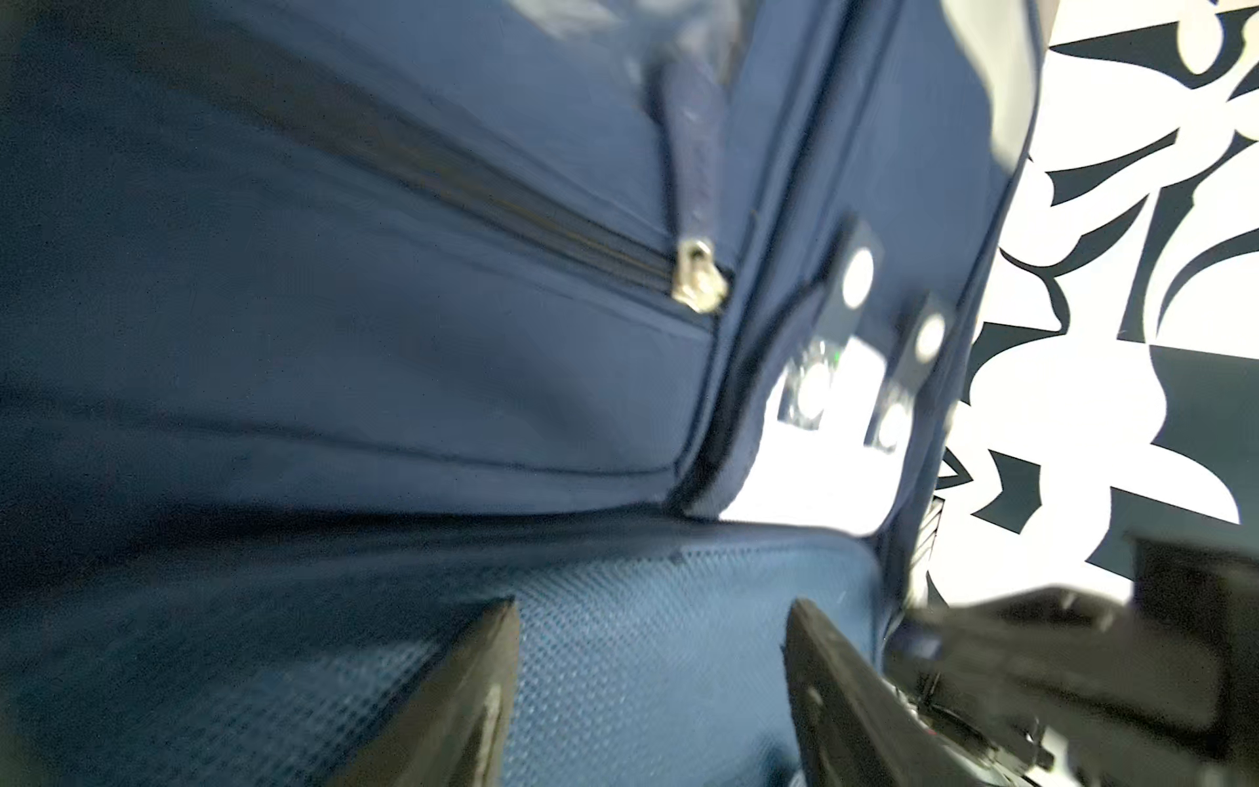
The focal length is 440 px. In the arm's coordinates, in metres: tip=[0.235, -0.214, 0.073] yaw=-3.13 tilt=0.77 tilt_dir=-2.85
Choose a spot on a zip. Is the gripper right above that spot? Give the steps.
Zip: at (203, 56)
Spot straight below the gripper: (589, 587)
Error right in the image ≈ -0.050 m
Error up in the image ≈ 0.095 m
Image right, in the arm's axes = (cos(yaw), sin(yaw)) = (cos(-3.13), sin(-3.13)) = (-1.000, -0.012)
Image up, in the arm's axes = (-sin(yaw), cos(yaw)) = (0.012, -1.000)
Move = error right × image right + error up × image up = -0.050 × (-1.000, -0.012) + 0.095 × (0.012, -1.000) = (0.051, -0.094) m
New position = tip + move = (0.235, -0.214) + (0.051, -0.094) = (0.286, -0.308) m
Length of the move = √(0.051² + (-0.094)²) = 0.107 m
Lined up (within 0.02 m)? 0.107 ≥ 0.02, so no
